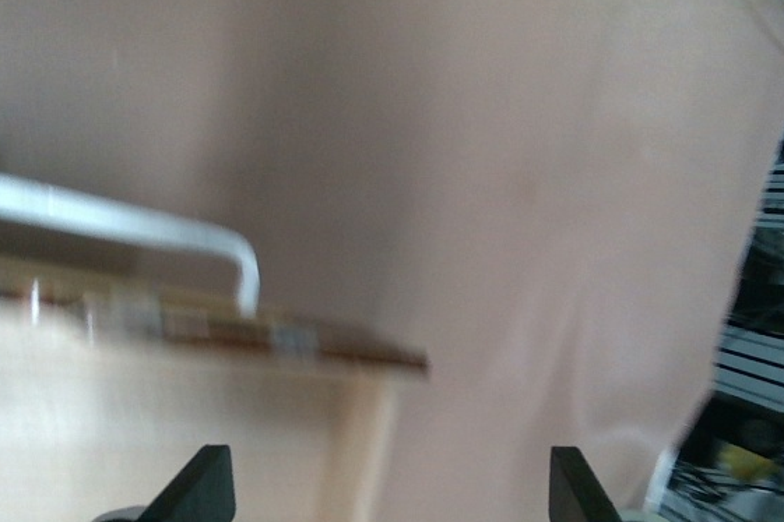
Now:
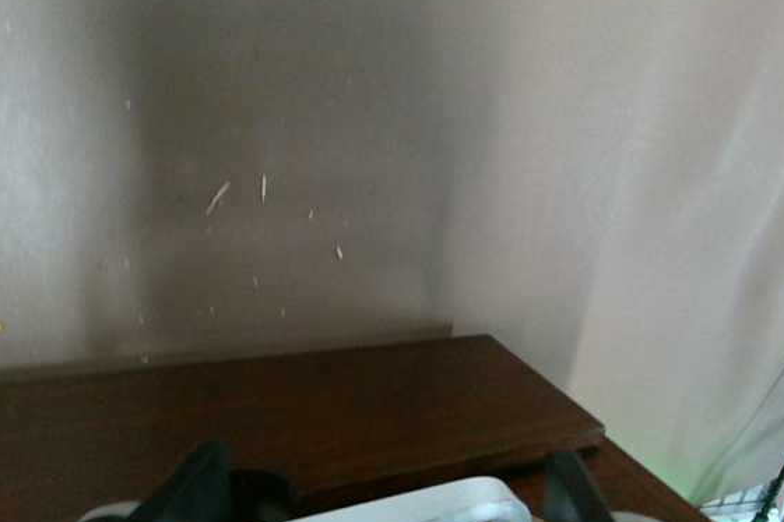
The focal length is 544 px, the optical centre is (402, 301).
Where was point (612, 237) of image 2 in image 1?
[393, 411]
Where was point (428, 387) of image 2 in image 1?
hidden
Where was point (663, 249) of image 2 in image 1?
[438, 426]
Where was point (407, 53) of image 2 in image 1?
[237, 267]
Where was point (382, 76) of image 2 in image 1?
[216, 278]
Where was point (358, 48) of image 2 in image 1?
[202, 259]
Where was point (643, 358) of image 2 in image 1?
[423, 514]
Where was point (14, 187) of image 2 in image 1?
out of view
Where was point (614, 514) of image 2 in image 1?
on the gripper
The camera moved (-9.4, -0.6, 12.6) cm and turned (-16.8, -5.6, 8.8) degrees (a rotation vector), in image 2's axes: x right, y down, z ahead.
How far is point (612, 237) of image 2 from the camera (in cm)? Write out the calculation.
Match in image 1: (393, 411)
Lens distortion: small
Without the rotation = (393, 411) rotated by (16.8, 5.6, -8.8) degrees = (451, 246)
Disparity in x = 451 - 612 = -161 px
Pixels from centre = 451 - 402 = 49 px
Depth = (focal length · move right - pixels from centre · move ahead) / disparity = (544 · (-9.4) - 49 · 12.6) / (-161) = (-5113.6 - 617.4) / (-161) = -5731 / (-161) = 35.6 cm
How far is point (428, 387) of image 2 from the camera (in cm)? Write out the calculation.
Match in image 1: hidden, so can't triangulate
Depth by eye ≈ 25.6 cm
